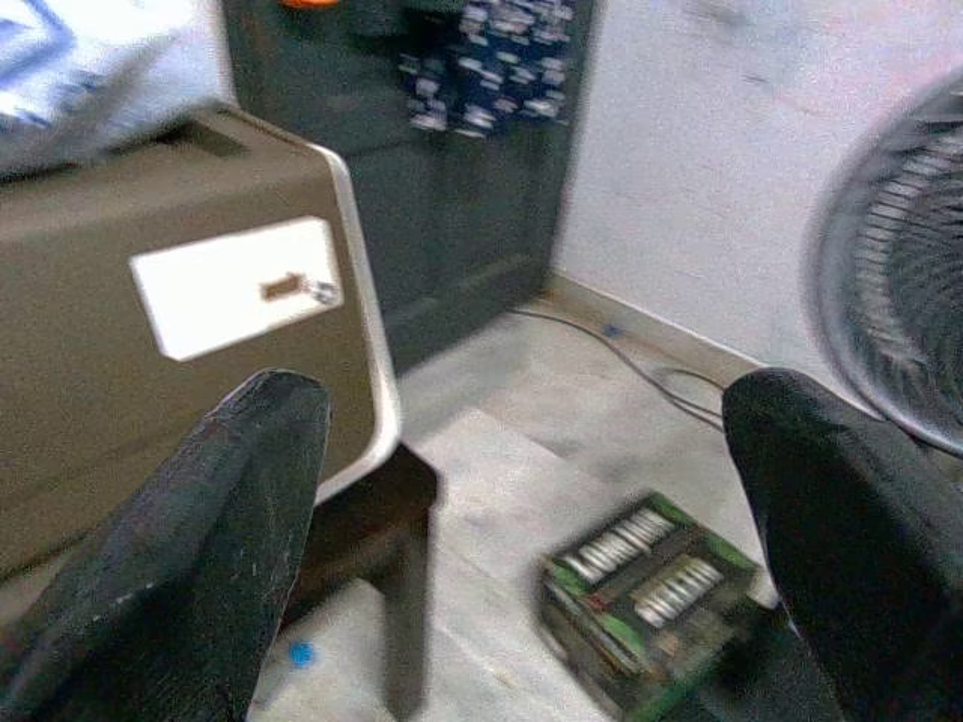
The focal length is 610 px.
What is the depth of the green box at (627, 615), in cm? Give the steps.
Actual span ≈ 25.8 cm
Edge pixels: (572, 668), (715, 534)
Apparent span = sqrt((715 - 572)^2 + (668 - 534)^2) = 196 px
Distance from the camera = focal length * actual span / apparent span = 610 * 25.8 / 196 = 80.3 cm
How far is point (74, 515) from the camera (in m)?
0.298
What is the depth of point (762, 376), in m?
0.096
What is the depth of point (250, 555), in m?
0.070
